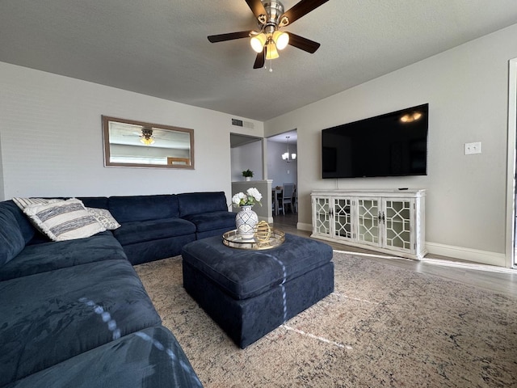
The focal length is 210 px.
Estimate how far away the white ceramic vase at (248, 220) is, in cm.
181.3
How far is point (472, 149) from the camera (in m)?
2.37
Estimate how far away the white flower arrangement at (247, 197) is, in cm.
183.1
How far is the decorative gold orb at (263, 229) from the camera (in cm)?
199.1
